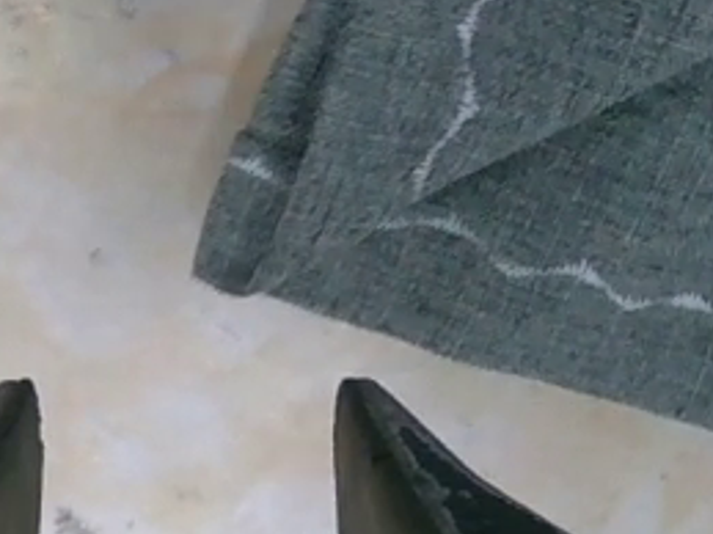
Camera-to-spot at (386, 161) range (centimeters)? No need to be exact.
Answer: Roughly 19cm
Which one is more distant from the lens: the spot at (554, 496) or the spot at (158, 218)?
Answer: The spot at (554, 496)
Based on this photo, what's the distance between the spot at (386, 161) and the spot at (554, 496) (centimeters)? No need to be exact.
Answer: Roughly 9cm
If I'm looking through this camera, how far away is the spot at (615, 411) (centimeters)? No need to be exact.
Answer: Roughly 23cm
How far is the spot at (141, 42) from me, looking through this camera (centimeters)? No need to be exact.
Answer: Roughly 19cm
